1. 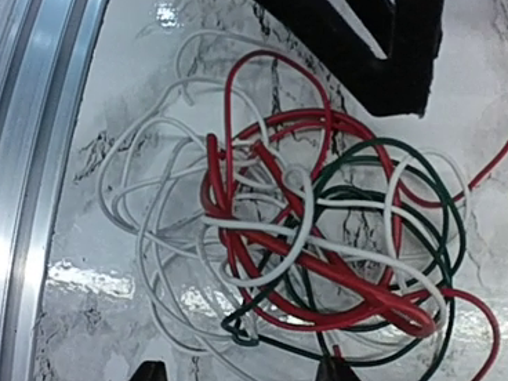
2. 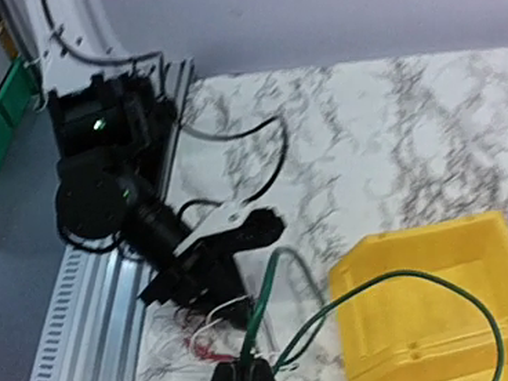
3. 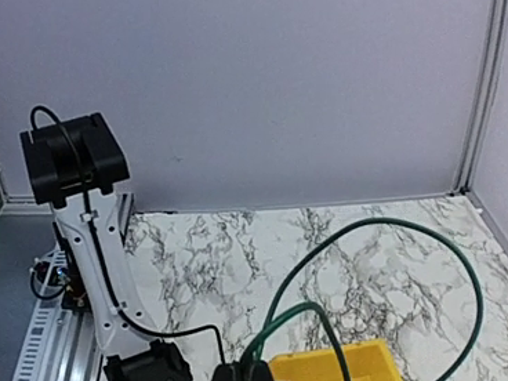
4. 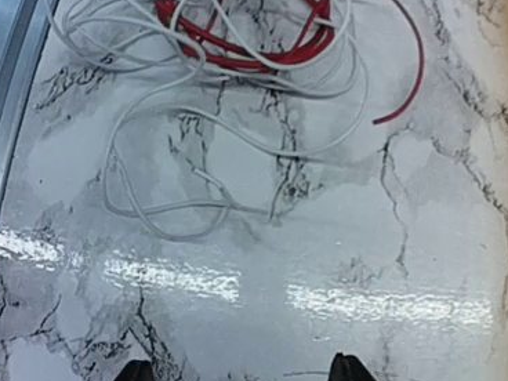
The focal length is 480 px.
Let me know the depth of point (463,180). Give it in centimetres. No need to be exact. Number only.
18
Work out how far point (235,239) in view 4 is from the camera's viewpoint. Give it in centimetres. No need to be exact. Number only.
18
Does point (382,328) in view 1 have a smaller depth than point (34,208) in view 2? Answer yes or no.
Yes
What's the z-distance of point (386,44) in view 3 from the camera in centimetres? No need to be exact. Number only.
84
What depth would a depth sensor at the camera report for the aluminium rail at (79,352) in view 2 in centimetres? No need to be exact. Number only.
49
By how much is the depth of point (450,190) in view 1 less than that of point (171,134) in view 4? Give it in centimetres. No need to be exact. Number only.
3
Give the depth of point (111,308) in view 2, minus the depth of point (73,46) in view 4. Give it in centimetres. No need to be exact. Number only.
34
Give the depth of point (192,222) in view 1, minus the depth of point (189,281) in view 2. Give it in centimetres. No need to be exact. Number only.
-24
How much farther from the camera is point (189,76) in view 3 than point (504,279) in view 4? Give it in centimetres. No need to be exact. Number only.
67
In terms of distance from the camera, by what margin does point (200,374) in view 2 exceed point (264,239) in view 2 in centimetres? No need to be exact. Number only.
7
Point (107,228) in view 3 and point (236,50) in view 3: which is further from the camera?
point (236,50) in view 3
